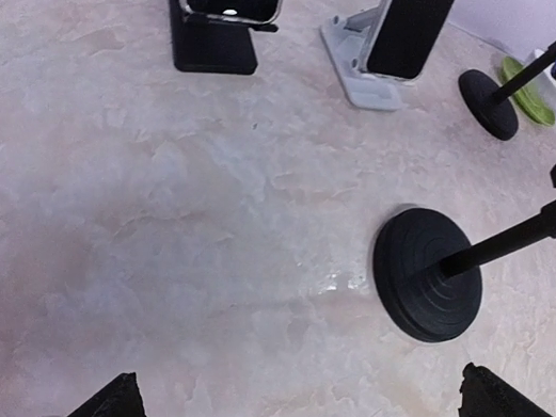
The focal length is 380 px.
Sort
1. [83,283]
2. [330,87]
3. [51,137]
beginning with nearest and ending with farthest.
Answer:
[83,283] → [51,137] → [330,87]

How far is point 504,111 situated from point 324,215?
0.358 meters

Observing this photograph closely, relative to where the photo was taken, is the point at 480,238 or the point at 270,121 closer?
the point at 270,121

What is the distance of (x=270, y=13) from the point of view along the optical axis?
25.6cm

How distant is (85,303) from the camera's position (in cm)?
18.9

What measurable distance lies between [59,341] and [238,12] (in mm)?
243

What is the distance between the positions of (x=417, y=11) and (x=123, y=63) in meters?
0.246

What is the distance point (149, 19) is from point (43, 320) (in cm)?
25.2

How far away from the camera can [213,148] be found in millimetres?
261

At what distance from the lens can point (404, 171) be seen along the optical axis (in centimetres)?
32.9

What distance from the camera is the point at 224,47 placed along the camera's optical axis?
295 millimetres

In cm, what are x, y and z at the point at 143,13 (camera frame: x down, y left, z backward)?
(-17.1, 12.0, -28.8)

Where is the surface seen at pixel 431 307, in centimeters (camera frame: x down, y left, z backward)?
(7.4, -11.4, -25.8)

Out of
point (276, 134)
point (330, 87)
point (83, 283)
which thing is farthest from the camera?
point (330, 87)

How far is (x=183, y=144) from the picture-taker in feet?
0.831

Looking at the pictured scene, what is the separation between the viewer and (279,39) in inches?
13.26

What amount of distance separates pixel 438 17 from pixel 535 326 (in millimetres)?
332

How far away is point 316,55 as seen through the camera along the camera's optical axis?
348 mm

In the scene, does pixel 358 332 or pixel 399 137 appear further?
pixel 399 137

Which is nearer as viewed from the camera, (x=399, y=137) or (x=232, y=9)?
(x=232, y=9)

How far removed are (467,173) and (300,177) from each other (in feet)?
0.691

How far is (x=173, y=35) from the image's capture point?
282mm

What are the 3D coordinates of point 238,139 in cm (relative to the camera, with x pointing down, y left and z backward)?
(-5.1, 2.9, -27.3)
